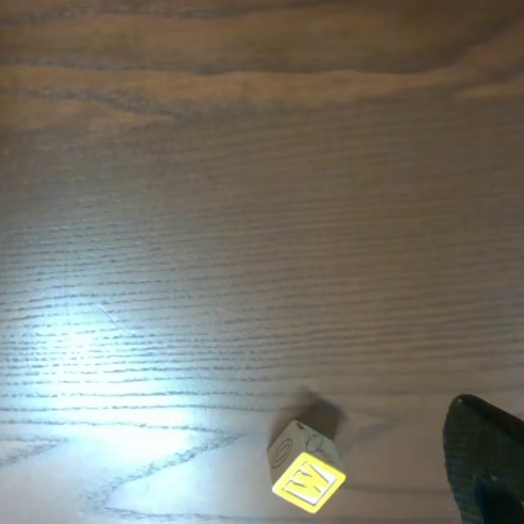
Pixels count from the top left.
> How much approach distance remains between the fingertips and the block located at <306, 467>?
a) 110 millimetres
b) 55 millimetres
a
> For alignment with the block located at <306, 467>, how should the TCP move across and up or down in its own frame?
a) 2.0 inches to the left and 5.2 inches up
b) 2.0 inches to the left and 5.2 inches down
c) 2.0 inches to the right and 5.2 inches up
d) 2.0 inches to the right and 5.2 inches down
d
